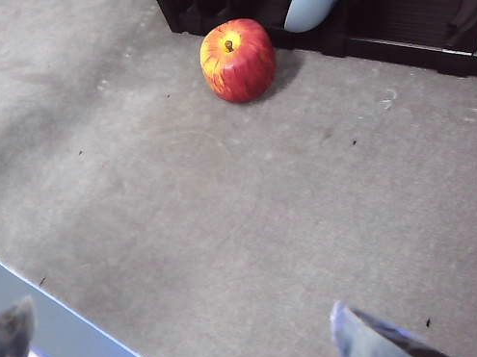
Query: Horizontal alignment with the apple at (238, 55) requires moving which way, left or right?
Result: Right
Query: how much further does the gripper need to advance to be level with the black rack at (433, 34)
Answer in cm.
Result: 31.1 centimeters
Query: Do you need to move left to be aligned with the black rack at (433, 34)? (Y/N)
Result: N
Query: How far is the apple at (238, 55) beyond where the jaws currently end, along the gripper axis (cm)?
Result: 31.1 centimeters
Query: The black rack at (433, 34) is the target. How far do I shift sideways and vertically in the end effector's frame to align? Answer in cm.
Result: 22.1 centimeters right, 9.5 centimeters up
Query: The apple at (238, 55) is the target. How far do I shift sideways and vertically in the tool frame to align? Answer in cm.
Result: 4.8 centimeters right, 7.7 centimeters up
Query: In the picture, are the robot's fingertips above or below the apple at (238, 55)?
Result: Below
